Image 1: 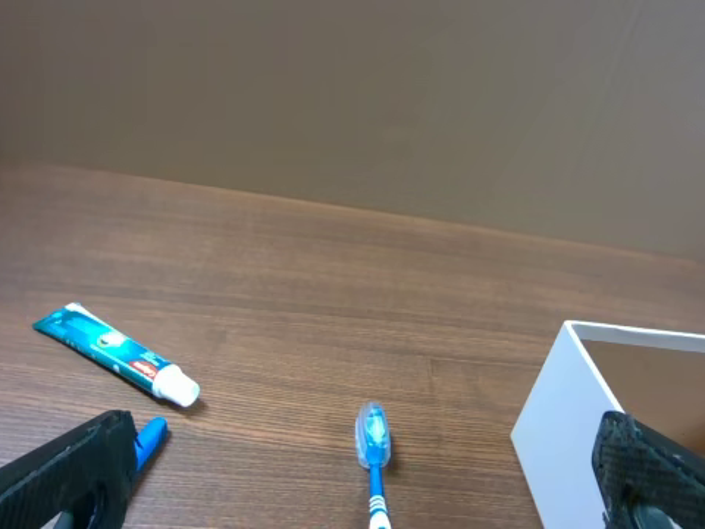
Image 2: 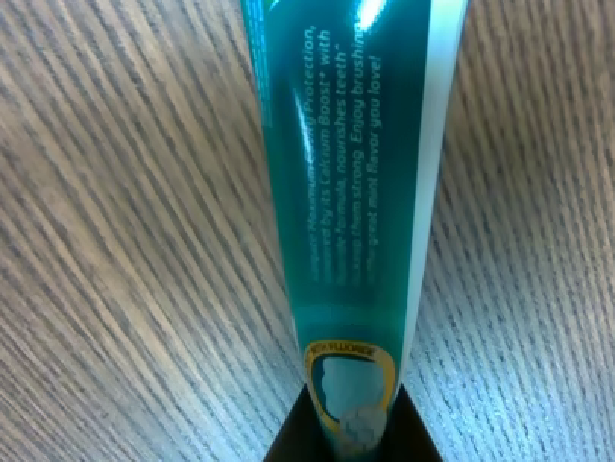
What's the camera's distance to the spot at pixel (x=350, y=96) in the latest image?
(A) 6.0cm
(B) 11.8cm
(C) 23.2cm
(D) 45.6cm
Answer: A
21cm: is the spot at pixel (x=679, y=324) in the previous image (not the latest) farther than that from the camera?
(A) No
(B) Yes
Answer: B
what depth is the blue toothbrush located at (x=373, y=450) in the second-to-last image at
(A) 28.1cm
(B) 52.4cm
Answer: A
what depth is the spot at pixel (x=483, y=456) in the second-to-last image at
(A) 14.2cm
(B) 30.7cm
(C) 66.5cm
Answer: B
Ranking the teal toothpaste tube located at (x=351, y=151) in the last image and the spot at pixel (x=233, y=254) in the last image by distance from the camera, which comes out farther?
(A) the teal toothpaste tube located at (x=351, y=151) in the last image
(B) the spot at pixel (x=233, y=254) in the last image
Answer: B
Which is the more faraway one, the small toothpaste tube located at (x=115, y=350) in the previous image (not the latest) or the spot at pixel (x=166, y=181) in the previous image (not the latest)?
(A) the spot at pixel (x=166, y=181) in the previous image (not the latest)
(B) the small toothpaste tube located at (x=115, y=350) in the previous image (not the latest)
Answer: A
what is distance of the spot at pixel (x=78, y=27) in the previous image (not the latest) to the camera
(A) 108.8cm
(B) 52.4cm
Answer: B
